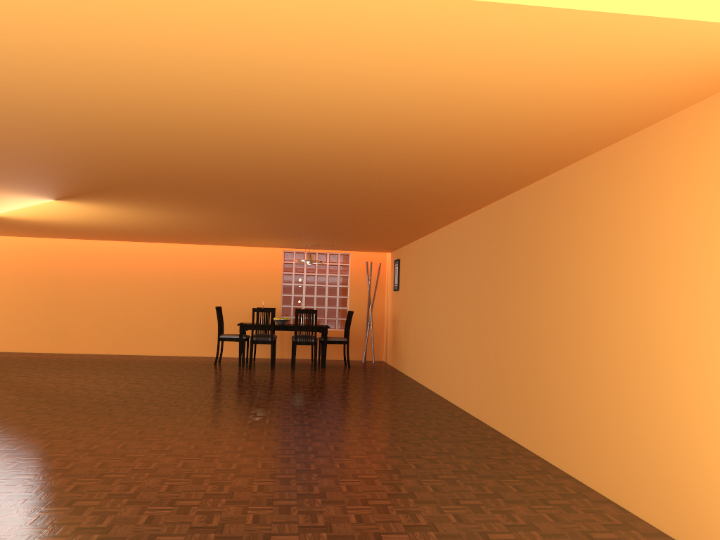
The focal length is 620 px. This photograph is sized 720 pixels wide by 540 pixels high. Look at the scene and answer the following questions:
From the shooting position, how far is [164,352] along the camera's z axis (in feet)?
31.7

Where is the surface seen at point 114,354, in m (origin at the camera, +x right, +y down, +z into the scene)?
(-3.77, 1.29, 9.58)

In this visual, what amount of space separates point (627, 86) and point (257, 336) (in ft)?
21.6

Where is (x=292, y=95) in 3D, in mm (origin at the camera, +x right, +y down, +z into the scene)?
(-270, -701, 2503)

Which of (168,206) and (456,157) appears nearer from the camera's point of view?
(456,157)

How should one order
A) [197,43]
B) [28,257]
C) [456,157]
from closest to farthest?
1. [197,43]
2. [456,157]
3. [28,257]

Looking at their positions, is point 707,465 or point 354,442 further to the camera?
point 354,442

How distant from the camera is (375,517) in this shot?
261 centimetres

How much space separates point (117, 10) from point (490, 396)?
3.80 m

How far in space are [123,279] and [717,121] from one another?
8.90 m

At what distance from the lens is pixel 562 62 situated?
81.9 inches

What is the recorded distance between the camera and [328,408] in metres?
5.31

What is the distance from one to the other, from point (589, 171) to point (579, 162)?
147 mm

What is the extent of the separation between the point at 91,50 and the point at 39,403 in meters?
3.84

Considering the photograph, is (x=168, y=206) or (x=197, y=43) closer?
(x=197, y=43)

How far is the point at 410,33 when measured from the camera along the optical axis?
6.24 ft

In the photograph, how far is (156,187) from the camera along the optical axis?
4.68 metres

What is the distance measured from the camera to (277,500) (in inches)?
110

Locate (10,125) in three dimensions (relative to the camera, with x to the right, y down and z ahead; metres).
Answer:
(-1.73, -0.72, 3.09)

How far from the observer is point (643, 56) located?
2.01m

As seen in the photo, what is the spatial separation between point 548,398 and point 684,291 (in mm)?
1412

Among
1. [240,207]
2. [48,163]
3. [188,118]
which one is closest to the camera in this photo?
[188,118]

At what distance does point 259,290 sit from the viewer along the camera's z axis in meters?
9.88
